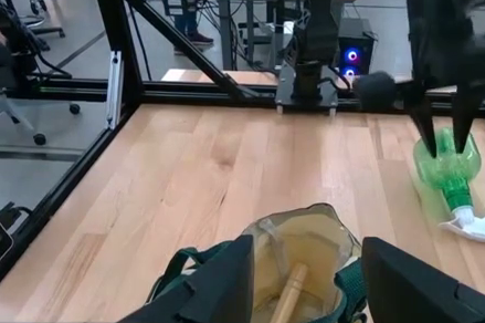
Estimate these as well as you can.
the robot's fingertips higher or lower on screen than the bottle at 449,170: lower
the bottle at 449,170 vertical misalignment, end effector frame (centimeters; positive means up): -8.7
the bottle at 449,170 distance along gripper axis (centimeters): 37.5
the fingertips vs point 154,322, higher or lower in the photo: higher
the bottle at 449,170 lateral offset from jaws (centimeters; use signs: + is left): -22.0
